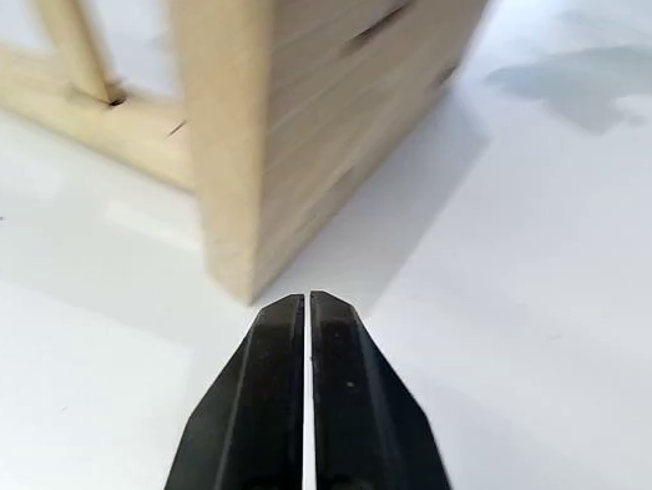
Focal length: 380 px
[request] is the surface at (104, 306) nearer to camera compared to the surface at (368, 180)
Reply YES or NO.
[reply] YES
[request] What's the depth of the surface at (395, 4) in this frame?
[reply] about 4.9 in
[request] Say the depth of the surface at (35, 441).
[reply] about 5.0 in
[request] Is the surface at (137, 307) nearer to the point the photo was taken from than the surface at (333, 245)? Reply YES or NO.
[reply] YES
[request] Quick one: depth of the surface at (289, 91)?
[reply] about 3.9 in
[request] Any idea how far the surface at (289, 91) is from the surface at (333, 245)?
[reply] about 3.9 in
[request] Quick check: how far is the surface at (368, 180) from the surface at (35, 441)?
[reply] about 7.5 in
